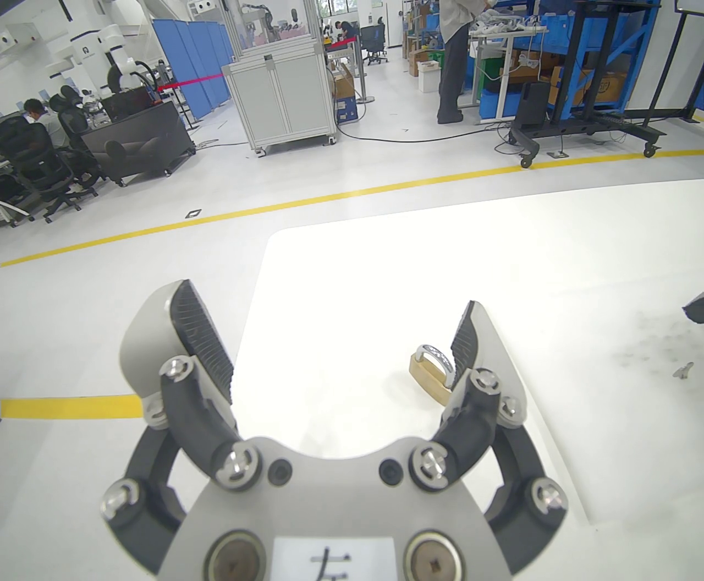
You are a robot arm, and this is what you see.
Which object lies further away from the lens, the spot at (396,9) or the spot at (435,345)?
spot at (396,9)

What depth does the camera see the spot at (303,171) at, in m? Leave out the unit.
2.51

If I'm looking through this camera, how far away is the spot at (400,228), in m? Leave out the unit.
0.43

